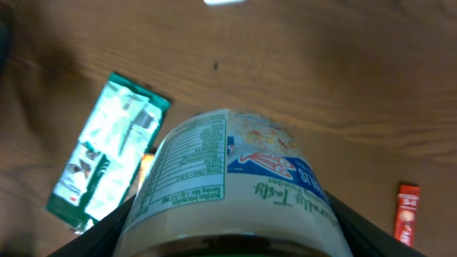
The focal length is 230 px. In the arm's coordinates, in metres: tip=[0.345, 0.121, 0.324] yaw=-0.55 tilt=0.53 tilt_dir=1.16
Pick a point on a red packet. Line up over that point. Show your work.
Red packet: pixel (408, 192)
Spot straight below the gripper: (225, 212)
Error right in the image ≈ 0.287 m
Error up in the image ≈ -0.046 m (as if seen from straight overhead; perspective puts the point's pixel above the landing spot)
Image right, in the arm's axes = (cos(yaw), sin(yaw)) = (cos(-0.55), sin(-0.55)) = (0.853, -0.523)
Image up, in the arm's axes = (-sin(yaw), cos(yaw)) = (0.523, 0.853)
Move = error right · image right + error up · image up = 0.287 · (0.853, -0.523) + (-0.046) · (0.523, 0.853) = (0.221, -0.189) m
Goal = tip + move = (0.345, 0.121) + (0.221, -0.189) = (0.566, -0.068) m
Distance to move = √(0.221² + (-0.189)²) = 0.291 m
Lined up before moving (within 0.02 m)? 0.291 ≥ 0.02, so no
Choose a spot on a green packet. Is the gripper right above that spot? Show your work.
Green packet: pixel (118, 135)
Spot straight below the gripper: (225, 212)
Error right in the image ≈ -0.220 m
Error up in the image ≈ 0.048 m
Image right, in the arm's axes = (cos(yaw), sin(yaw)) = (cos(-0.55), sin(-0.55)) = (0.853, -0.523)
Image up, in the arm's axes = (-sin(yaw), cos(yaw)) = (0.523, 0.853)
Move = error right · image right + error up · image up = -0.220 · (0.853, -0.523) + 0.048 · (0.523, 0.853) = (-0.163, 0.156) m
Goal = tip + move = (0.345, 0.121) + (-0.163, 0.156) = (0.182, 0.277) m
Distance to move = √((-0.163)² + 0.156²) = 0.226 m
Lined up (within 0.02 m)? 0.226 ≥ 0.02, so no
